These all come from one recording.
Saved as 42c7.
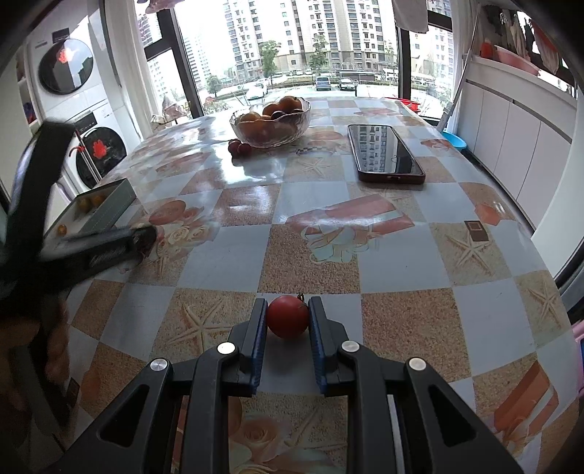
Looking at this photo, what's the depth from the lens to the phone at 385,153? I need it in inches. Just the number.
9.1
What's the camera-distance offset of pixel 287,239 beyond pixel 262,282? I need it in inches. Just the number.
0.9
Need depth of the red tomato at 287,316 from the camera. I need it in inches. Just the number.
4.2
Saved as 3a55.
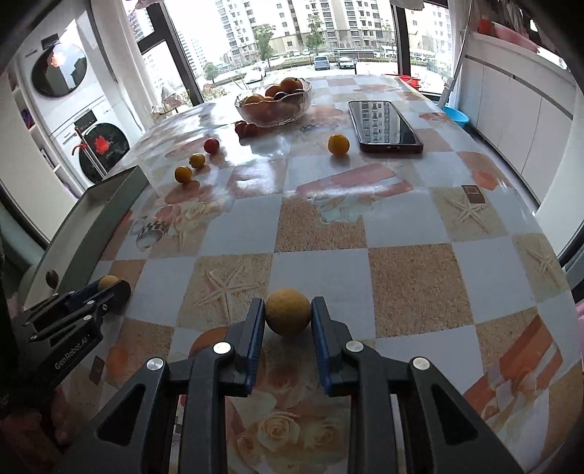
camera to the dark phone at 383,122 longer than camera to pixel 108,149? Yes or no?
no
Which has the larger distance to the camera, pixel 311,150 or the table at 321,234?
pixel 311,150
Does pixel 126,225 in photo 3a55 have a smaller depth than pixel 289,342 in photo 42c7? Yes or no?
no
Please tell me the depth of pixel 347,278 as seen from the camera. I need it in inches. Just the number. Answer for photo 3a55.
5.4
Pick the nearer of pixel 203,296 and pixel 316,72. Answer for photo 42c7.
pixel 203,296
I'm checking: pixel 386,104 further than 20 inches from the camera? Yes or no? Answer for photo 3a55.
no
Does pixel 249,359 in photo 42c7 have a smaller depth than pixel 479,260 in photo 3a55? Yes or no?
yes
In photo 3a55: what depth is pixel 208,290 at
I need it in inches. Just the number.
6.1
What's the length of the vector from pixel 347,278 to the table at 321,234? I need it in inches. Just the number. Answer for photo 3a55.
1.6
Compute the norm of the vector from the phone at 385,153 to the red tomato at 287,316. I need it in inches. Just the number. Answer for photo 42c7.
8.8
